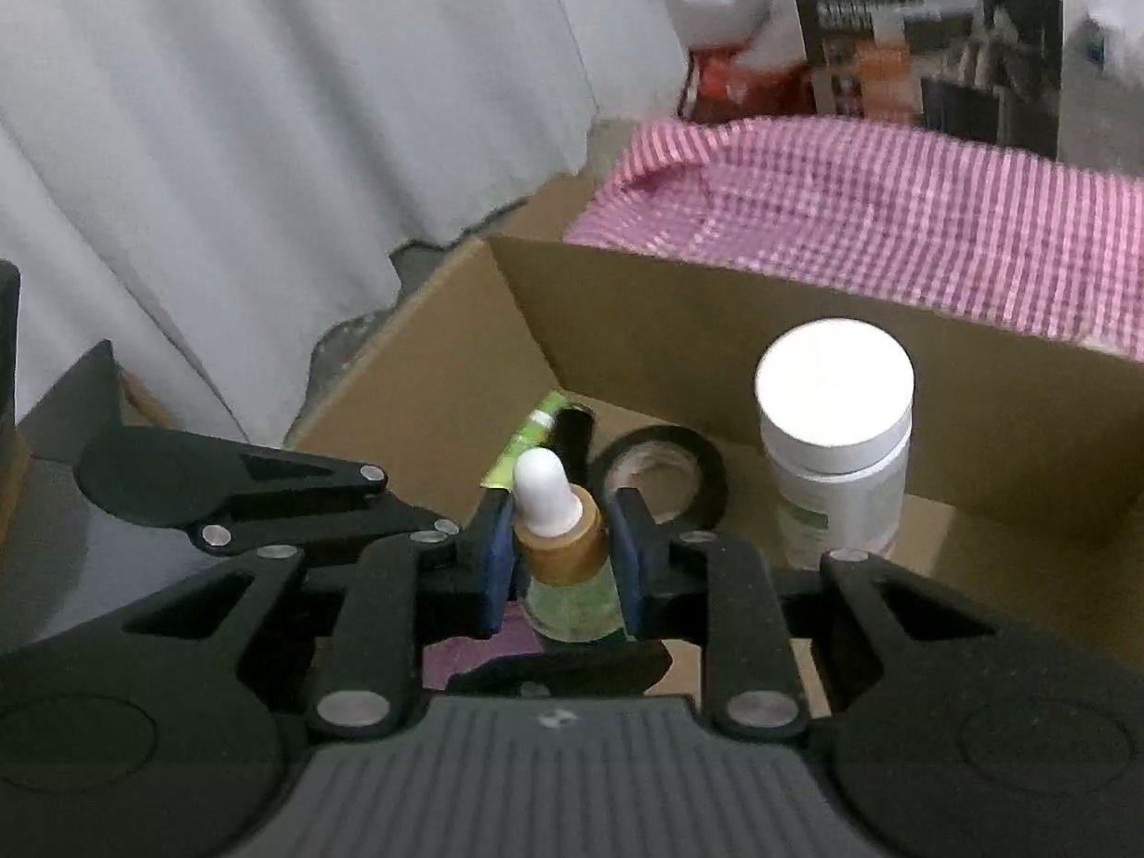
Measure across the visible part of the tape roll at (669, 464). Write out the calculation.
Real size ≈ 6.7 cm
Edge pixels: (599, 454), (728, 492)
Apparent size = √((728 - 599)² + (492 - 454)²) = 134 px
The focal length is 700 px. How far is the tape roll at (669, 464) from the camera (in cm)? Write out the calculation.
Depth = focal length · real size / apparent size = 700 · 6.7 / 134 = 35.0 cm
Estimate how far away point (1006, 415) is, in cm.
21.8
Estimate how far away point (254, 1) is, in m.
0.980
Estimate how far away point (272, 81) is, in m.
1.049
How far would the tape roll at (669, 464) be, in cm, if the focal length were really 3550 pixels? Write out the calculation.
Depth = focal length · real size / apparent size = 3550 · 6.7 / 134 = 177.5 cm
